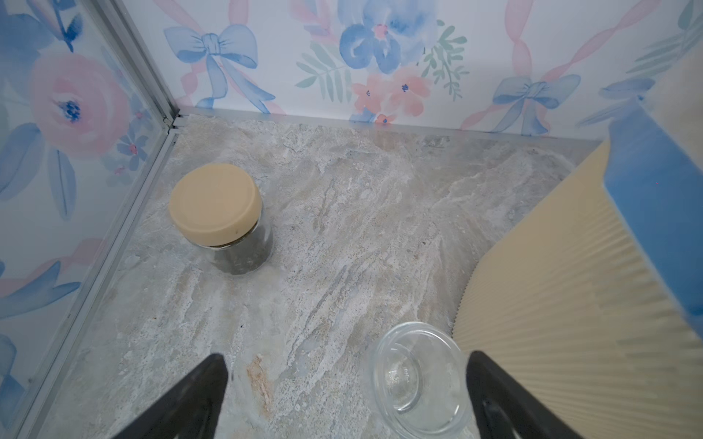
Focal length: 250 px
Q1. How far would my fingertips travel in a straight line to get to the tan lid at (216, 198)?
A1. Looks like 20.8 cm.

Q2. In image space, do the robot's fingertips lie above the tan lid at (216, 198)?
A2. No.

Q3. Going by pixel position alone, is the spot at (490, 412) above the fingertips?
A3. No.

